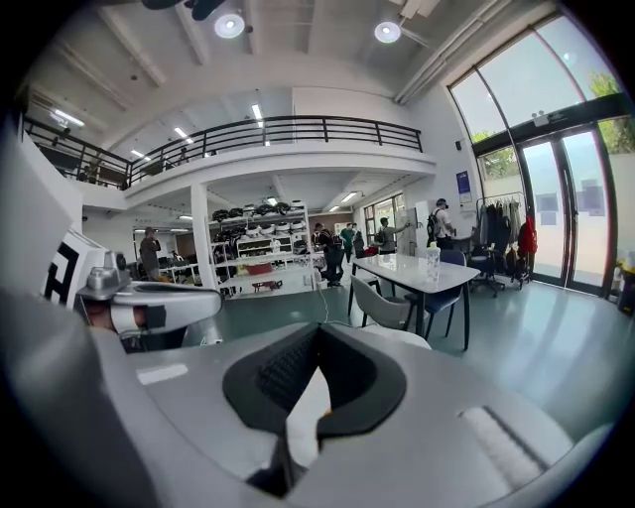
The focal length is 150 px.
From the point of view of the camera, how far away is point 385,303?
77.9 centimetres

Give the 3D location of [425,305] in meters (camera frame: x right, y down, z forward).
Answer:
(0.842, 0.442, 1.018)

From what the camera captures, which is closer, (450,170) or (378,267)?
(378,267)

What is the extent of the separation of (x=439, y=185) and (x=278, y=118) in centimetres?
381.3

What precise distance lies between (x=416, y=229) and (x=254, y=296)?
4081 mm

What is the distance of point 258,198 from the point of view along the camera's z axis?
4.535 metres

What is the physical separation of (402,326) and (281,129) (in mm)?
3576

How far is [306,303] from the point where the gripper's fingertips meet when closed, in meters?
2.360

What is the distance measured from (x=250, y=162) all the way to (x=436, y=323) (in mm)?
3569

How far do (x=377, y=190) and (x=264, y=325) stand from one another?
5309 mm

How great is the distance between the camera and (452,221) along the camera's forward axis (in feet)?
8.494

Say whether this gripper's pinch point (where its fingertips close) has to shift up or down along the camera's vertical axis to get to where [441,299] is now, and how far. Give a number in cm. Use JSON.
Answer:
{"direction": "down", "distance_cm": 36.3}

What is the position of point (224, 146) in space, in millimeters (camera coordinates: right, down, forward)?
(-1921, -2092, 2355)

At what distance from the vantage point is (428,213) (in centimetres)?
287.8

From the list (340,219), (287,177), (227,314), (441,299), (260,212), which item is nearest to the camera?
(441,299)

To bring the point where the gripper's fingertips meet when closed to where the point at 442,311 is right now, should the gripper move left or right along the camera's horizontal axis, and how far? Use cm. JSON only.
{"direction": "right", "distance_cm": 148.8}

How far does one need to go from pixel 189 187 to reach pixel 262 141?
1.676 meters

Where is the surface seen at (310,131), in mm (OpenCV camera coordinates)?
(-203, -2397, 2555)

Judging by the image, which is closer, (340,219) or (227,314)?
(227,314)

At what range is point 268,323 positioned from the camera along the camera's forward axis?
1.774 metres

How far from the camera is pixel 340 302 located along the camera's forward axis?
2.224 m

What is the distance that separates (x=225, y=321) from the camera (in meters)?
1.820

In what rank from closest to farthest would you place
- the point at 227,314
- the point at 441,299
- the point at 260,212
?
the point at 441,299 < the point at 227,314 < the point at 260,212

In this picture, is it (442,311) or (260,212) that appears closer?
(442,311)

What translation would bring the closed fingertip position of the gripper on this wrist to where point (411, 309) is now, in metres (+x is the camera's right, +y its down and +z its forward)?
(0.536, 0.290, 0.652)

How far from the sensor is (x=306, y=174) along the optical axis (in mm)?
3249

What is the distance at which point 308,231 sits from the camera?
8.881 feet
